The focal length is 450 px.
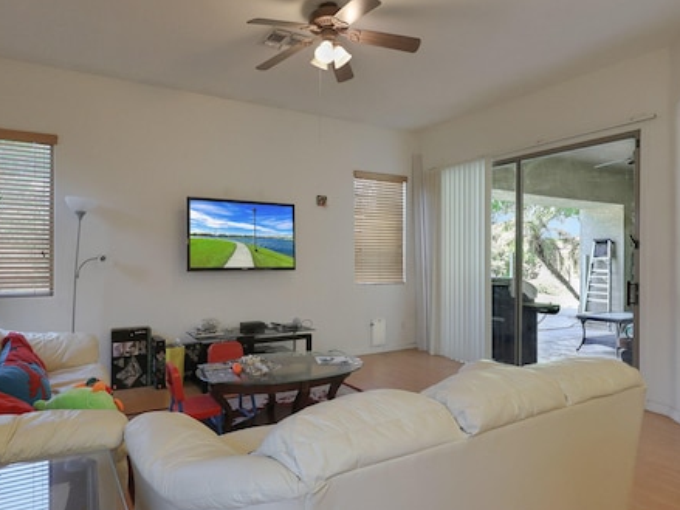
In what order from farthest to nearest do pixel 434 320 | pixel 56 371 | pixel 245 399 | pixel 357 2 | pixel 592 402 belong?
pixel 434 320 > pixel 245 399 > pixel 56 371 > pixel 357 2 > pixel 592 402

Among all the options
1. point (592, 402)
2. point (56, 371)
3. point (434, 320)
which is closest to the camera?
point (592, 402)

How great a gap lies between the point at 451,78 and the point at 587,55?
106 centimetres

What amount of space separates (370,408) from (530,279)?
4.15m

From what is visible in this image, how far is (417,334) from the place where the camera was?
6.04 m

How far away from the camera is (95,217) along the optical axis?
157 inches

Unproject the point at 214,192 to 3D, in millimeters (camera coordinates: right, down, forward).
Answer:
(-1322, -649, 4618)

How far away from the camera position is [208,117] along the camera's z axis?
4568mm

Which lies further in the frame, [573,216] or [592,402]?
[573,216]

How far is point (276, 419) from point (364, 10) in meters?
2.74

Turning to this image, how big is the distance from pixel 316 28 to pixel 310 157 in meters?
2.41

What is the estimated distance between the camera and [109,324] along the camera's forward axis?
159 inches

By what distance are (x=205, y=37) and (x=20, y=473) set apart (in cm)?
303

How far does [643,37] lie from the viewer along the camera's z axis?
3.59m

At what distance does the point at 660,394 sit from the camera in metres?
3.84

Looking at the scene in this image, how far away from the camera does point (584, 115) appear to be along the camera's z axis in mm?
4277

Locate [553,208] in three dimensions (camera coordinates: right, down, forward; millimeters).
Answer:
(2149, -475, 4789)

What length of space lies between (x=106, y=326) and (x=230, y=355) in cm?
134

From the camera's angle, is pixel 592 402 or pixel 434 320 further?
pixel 434 320

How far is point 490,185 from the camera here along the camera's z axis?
520 cm

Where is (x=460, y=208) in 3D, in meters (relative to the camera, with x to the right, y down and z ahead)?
(1.41, -0.56, 5.51)

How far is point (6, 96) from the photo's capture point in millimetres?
3580
